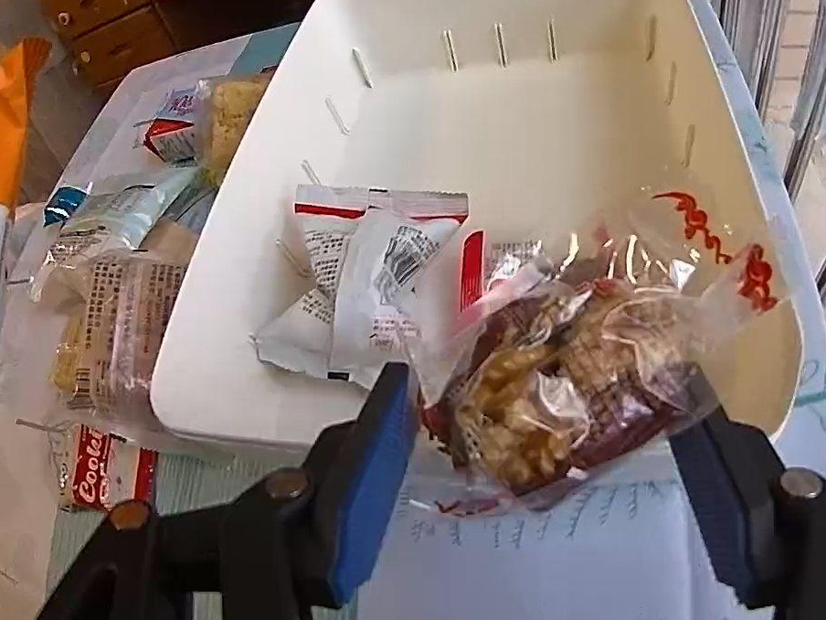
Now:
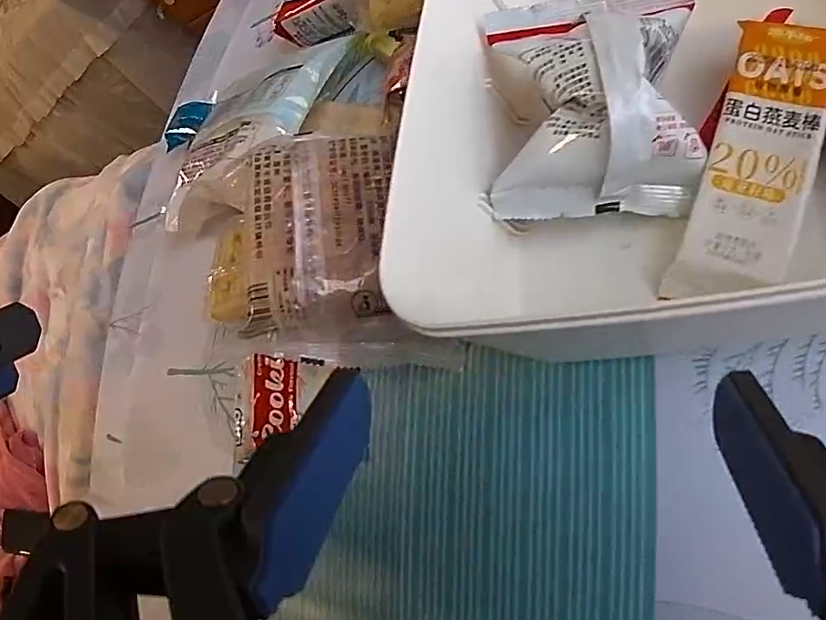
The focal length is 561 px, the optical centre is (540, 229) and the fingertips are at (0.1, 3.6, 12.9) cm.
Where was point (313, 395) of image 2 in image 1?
[120, 465]
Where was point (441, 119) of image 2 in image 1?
[228, 266]
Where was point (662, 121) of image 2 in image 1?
[381, 323]
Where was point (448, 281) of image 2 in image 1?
[213, 398]
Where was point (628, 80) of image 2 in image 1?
[359, 285]
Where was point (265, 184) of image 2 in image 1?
[100, 290]
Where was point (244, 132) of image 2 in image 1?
[99, 235]
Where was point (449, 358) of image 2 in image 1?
[219, 458]
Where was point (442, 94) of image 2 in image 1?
[234, 245]
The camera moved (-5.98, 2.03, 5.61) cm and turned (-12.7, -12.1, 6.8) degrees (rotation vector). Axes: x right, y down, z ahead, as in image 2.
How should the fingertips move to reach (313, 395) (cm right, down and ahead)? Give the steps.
In image 1: (120, 465)
Lens distortion: too large to triangulate
Estimated depth ≈ 24.4 cm
Right of the camera ≈ -10.9 cm
Down from the camera ≈ 7.9 cm
Offset = (right, down, depth) - fingertips = (-10.9, 7.9, 24.4) - (0.1, 3.6, 12.9) = (-11.0, 4.3, 11.5) cm
Between the fingers? no
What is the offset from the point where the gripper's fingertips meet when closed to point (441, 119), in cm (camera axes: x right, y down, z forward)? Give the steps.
In image 1: (228, 266)
Lens distortion: too large to triangulate
Estimated depth ≈ 20.6 cm
Right of the camera = (x - centre x) × depth / focal length = (441 - 540) × 20.6 / 561 = -3.6 cm
Down from the camera = (y - centre y) × depth / focal length = (119 - 229) × 20.6 / 561 = -4.0 cm
Offset = (right, down, depth) - fingertips = (-3.6, -4.0, 20.6) - (0.1, 3.6, 12.9) = (-3.7, -7.6, 7.7) cm
Between the fingers? no
